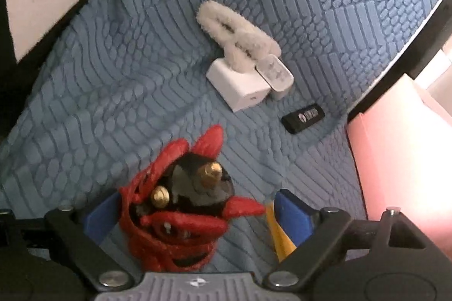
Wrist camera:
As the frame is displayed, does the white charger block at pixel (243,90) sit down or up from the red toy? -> Up.
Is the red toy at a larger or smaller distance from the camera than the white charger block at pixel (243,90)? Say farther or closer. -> Closer.
